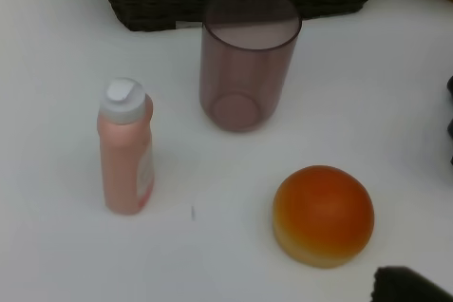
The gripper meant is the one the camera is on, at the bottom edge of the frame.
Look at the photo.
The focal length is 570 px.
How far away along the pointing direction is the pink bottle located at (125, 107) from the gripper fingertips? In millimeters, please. About 212 millimeters.
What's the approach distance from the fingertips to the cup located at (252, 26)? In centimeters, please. About 31.5 centimeters.
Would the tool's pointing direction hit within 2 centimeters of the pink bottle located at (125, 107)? No.
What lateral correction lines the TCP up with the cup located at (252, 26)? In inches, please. Right: 2.4 inches.
